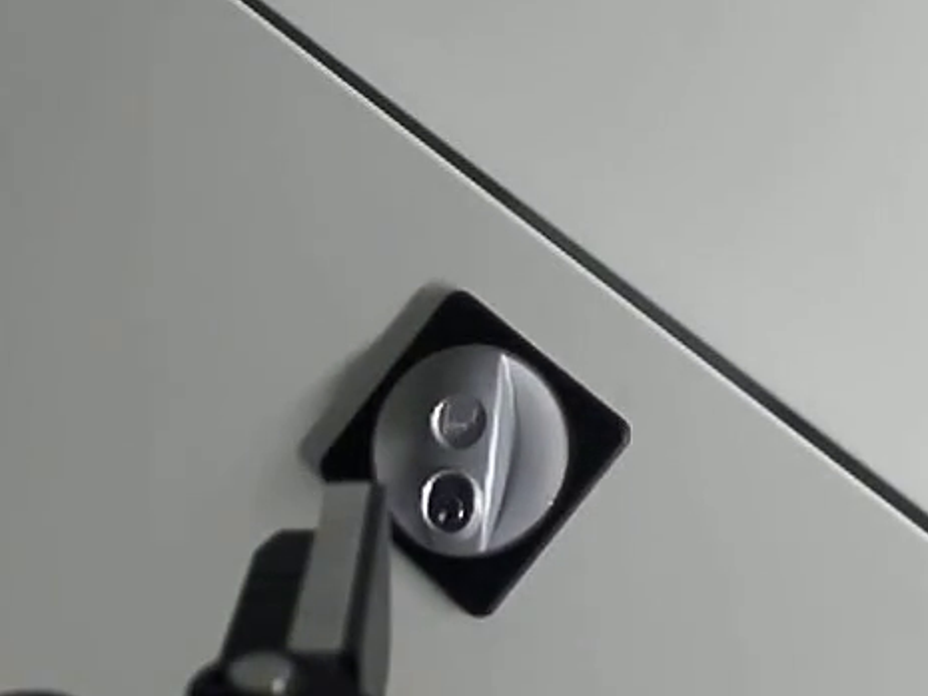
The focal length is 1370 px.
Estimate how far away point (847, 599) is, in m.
0.466
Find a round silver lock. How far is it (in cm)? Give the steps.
Pixel: (473, 419)
Opposite edges: (433, 354), (509, 544)
Apparent span = sqrt((509 - 433)^2 + (544 - 354)^2) = 205 px
True span ≈ 7.8 cm
Distance from the camera = focal length * true span / apparent span = 1370 * 7.8 / 205 = 52.1 cm
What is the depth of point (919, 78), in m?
0.493
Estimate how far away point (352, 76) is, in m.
0.562
